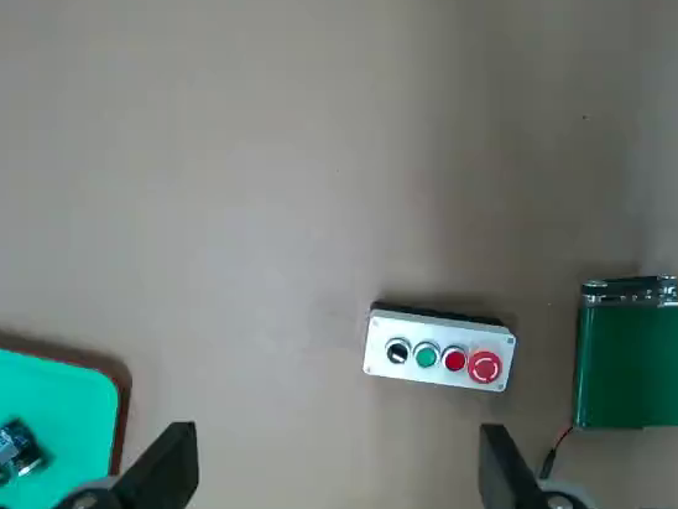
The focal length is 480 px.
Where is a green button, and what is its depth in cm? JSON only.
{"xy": [427, 356], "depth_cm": 54.9}
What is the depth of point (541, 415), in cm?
64.6
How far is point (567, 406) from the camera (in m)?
0.64
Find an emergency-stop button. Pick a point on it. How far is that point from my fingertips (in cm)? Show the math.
Where the fingertips would meet: pixel (341, 431), depth ≈ 15.6 cm
Emergency-stop button: pixel (484, 368), depth ≈ 54.1 cm
Forward = object depth - fingertip depth = 54.1 - 15.6 = 38.5 cm
Right of the fingertips ≈ 14.0 cm
Down from the fingertips ≈ 5.4 cm
Distance = sqrt(forward^2 + right^2 + down^2) = sqrt(38.5^2 + 14.0^2 + 5.4^2) = 41.3 cm
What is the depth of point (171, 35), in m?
0.55
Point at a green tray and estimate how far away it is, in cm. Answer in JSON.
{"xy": [66, 401], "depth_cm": 63.6}
